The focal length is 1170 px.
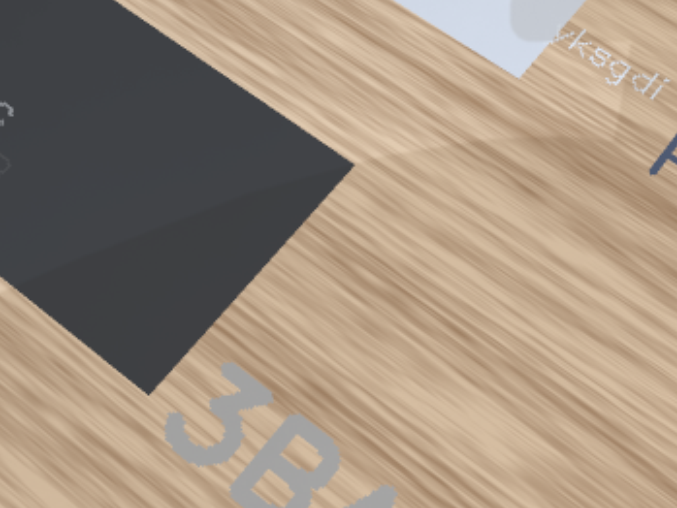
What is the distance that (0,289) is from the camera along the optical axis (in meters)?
0.30

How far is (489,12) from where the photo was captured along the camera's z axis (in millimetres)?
347

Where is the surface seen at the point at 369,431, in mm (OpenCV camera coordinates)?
(8, 44, 291)

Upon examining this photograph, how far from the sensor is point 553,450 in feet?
0.95

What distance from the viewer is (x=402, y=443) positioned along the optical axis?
0.29m

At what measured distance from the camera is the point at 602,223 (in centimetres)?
31.9

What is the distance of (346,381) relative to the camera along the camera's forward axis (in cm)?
29.6

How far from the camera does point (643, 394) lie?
298 mm

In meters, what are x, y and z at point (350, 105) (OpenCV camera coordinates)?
(0.003, -0.042, 0.331)

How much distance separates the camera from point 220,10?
0.34 m

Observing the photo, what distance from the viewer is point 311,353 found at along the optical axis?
299mm
